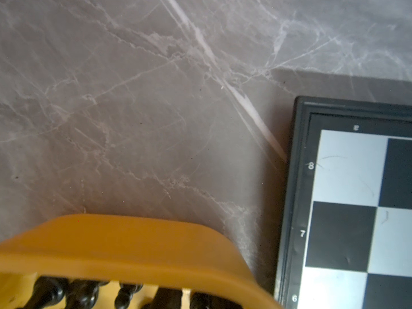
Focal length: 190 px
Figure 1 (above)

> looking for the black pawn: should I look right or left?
Left.
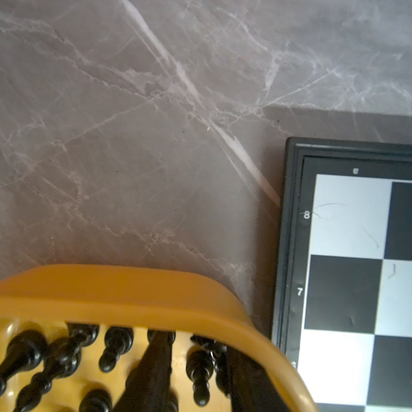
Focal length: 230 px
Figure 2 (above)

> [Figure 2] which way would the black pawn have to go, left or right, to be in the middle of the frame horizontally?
Right.
